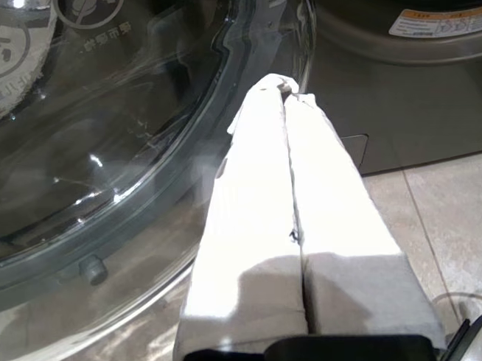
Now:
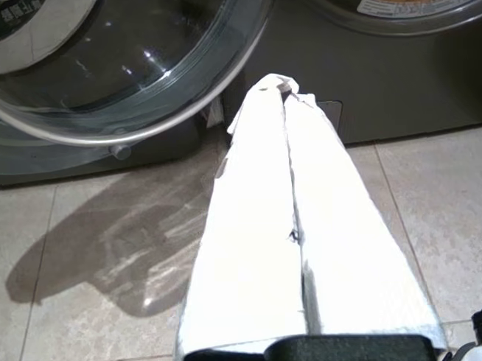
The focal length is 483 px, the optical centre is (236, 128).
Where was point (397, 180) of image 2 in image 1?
[432, 216]
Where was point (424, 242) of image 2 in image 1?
[466, 296]
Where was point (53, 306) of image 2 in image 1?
out of view
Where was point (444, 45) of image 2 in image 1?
out of view
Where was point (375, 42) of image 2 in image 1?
[410, 70]
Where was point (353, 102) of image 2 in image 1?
[380, 132]
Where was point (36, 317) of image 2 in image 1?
out of view
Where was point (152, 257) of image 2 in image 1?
[151, 327]
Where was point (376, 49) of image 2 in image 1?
[412, 78]
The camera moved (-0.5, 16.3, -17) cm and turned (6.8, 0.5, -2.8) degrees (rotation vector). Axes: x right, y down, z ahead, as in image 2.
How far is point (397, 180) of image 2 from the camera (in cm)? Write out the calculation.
Same point in image 1: (432, 216)
Lens distortion: small
Without the rotation = (432, 216) rotated by (-6.8, -0.5, 2.8) degrees = (427, 286)
Shift in y = 286 − 180 = 106 px
Pixels from centre = 286 − 128 = 158 px
Depth = (focal length × move down − pixels from centre × move ahead) ÷ shift = (483 × 16.3 − 158 × (-17)) ÷ 106 = (7872.9 − (-2686)) ÷ 106 = 10558.9 ÷ 106 = 99.6 cm
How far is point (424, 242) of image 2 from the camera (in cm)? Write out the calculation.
Same point in image 1: (466, 296)
Lens distortion: small
Without the rotation = (466, 296) rotated by (-6.8, -0.5, 2.8) degrees = (462, 374)
Shift in y = 374 − 242 = 132 px
Pixels from centre = 374 − 128 = 246 px
Depth = (focal length × move down − pixels from centre × move ahead) ÷ shift = (483 × 16.3 − 246 × (-17)) ÷ 132 = (7872.9 − (-4182)) ÷ 132 = 12054.9 ÷ 132 = 91.3 cm
